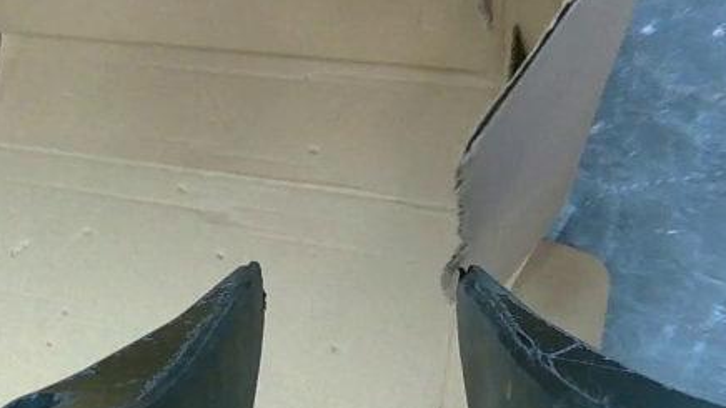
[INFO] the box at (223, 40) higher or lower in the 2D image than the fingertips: higher
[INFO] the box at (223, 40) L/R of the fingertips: left
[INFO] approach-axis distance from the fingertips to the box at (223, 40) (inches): 6.4
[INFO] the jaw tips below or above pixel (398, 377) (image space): above
